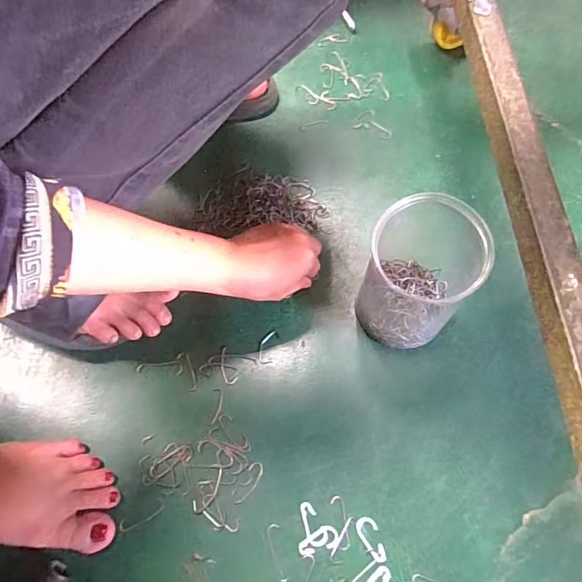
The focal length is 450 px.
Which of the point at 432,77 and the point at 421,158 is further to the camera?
the point at 432,77

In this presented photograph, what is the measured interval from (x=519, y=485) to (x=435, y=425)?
0.292ft

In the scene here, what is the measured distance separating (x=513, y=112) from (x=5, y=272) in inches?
16.76

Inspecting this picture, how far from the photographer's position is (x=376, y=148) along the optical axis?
602 mm

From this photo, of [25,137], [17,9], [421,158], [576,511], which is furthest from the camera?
[421,158]

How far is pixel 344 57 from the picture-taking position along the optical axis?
67.4 cm

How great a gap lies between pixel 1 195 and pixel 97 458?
26.5 centimetres

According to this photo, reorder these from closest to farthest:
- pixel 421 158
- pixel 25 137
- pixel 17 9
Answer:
pixel 17 9 → pixel 25 137 → pixel 421 158

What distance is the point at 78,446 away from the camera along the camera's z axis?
429 millimetres

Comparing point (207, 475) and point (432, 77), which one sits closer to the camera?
point (207, 475)

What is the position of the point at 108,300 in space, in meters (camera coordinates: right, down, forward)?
(-0.180, 0.010, 0.443)

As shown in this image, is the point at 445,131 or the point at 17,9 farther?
the point at 445,131

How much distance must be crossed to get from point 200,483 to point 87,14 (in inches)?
15.12

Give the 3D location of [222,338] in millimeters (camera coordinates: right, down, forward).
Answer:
(-74, 51, 480)

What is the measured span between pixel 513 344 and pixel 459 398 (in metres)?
0.090

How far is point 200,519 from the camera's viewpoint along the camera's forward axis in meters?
0.406

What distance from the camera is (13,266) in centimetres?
29.1

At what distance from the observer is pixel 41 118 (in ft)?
1.122

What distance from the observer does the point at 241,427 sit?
0.441 meters

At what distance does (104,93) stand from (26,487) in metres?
0.339

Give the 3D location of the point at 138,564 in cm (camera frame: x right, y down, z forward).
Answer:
(-13.3, 23.9, 39.2)

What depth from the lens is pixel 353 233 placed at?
53.9cm

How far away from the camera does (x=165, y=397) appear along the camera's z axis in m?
0.457
